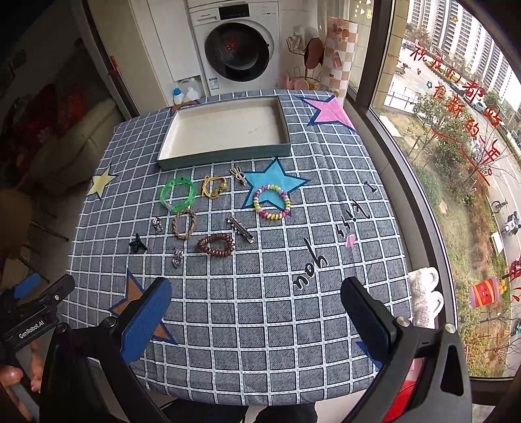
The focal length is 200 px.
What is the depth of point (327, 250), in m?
0.312
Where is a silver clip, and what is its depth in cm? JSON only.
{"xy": [236, 224], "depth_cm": 33.7}
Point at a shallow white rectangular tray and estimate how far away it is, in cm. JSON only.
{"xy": [239, 128], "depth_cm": 45.2}
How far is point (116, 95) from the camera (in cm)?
93.8
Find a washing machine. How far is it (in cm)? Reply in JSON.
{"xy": [246, 52], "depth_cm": 96.7}
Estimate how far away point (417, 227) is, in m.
0.742
